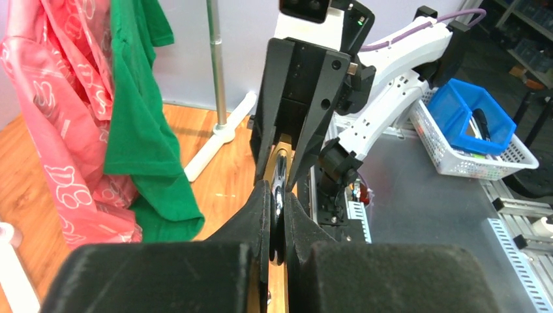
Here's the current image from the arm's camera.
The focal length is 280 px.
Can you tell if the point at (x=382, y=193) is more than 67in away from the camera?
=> No
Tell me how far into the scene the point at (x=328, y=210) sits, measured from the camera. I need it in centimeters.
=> ~64.3cm
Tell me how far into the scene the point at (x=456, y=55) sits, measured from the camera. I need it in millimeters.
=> ~487mm
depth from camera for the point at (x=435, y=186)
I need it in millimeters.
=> ~762mm
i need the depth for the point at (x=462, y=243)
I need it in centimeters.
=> ~65.1cm
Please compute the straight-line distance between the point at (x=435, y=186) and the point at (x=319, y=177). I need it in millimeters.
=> ~333mm
